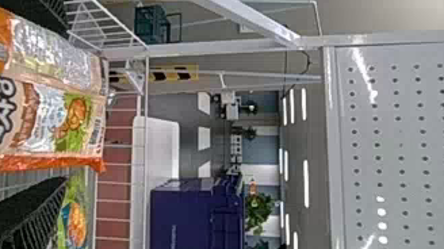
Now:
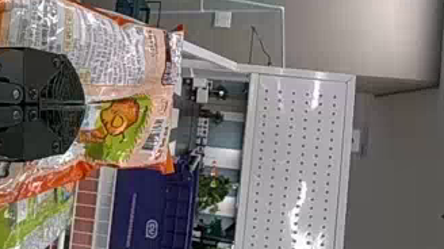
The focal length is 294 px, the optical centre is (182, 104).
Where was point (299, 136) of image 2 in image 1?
[415, 130]
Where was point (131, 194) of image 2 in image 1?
[170, 227]
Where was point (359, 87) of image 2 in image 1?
hidden
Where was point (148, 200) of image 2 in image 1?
[190, 233]
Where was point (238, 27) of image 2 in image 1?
hidden
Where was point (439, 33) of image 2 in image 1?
out of view
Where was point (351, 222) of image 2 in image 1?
hidden
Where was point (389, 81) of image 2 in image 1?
out of view
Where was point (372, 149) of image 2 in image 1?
hidden
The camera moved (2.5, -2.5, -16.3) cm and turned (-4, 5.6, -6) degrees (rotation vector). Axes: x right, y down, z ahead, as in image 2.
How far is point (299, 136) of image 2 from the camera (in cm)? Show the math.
Same point in image 1: (415, 130)
Lens distortion: small
Corrected for the turn = (415, 130) rotated by (4, -5.6, 6) degrees = (368, 129)
Shift in x = 368 - 299 = 69 px
Pixels from centre = 368 - 182 = 186 px
Depth = (focal length * move right - pixels from centre * move ahead) / shift = (294 * 2.5 - 186 * (-16.3)) / 69 = (735 - (-3031.8)) / 69 = 3766.8 / 69 = 54.6 cm
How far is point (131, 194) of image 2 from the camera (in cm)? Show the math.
Same point in image 1: (170, 227)
Lens distortion: small
Corrected for the turn = (170, 227) rotated by (4, -5.6, 6) degrees = (130, 201)
Shift in y = 201 - 194 = 7 px, too small to triangulate
Estimated depth ≈ 119.3 cm
